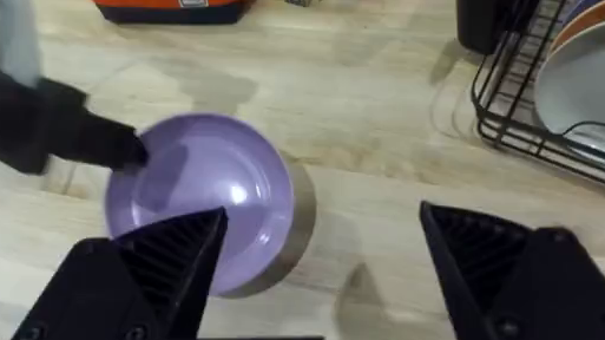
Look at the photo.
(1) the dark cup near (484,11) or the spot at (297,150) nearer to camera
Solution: The dark cup near (484,11).
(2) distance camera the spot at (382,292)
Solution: ~43.9 centimetres.
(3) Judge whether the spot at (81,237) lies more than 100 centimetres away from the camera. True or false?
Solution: False.
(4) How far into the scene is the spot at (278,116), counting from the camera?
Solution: ~53.1 centimetres.
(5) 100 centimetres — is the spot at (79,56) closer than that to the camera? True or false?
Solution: True.
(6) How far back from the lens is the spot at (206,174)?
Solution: ~43.7 centimetres.
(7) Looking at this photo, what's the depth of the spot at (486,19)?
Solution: ~41.6 centimetres.
